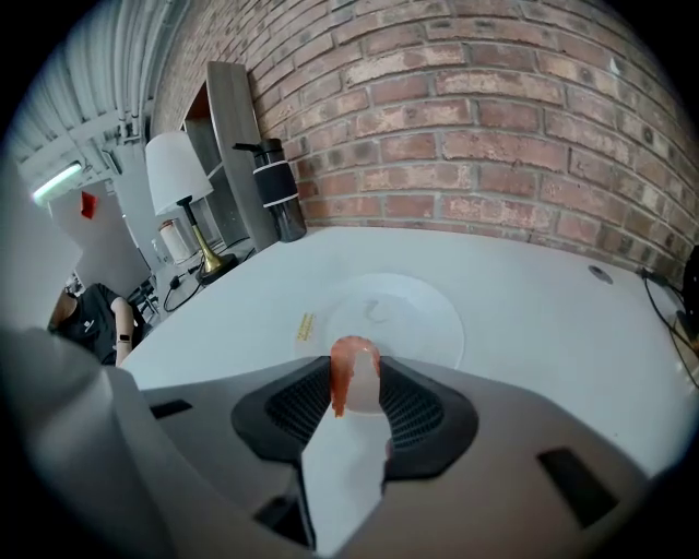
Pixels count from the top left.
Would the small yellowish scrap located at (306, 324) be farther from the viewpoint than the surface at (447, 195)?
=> No
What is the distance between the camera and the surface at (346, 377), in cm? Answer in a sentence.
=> The surface at (346, 377) lies at roughly 10.8 cm from the camera.
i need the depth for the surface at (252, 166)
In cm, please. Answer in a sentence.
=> Measured from the camera, the surface at (252, 166) is 37.7 cm away.
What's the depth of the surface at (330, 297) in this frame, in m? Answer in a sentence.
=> From the lens, the surface at (330, 297) is about 0.185 m away.
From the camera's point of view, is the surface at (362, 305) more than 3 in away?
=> Yes
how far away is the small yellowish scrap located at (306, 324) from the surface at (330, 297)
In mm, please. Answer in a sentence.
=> A string stretched from the surface at (330, 297) to the small yellowish scrap located at (306, 324) would measure 42 mm.
